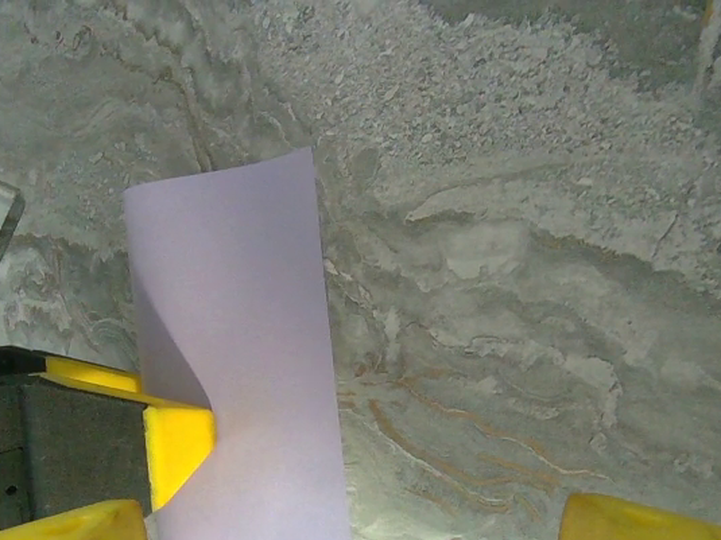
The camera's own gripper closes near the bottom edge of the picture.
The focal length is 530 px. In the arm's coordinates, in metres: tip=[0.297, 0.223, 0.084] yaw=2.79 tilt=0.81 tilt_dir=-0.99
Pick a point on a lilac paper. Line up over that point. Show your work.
Lilac paper: pixel (221, 243)
Where the gripper would land: (509, 450)
Error right in the image ≈ -0.120 m
Error up in the image ≈ 0.071 m
Image right, in the arm's axes = (cos(yaw), sin(yaw)) = (cos(2.79), sin(2.79)) = (-0.939, 0.344)
Image up, in the arm's axes = (-sin(yaw), cos(yaw)) = (-0.344, -0.939)
Move = error right * image right + error up * image up = -0.120 * (-0.939, 0.344) + 0.071 * (-0.344, -0.939) = (0.088, -0.108) m
Goal = tip + move = (0.297, 0.223) + (0.088, -0.108) = (0.385, 0.115) m
Distance to move = sqrt(0.088^2 + (-0.108)^2) = 0.139 m
Lined up already (within 0.02 m)? 0.139 >= 0.02, so no
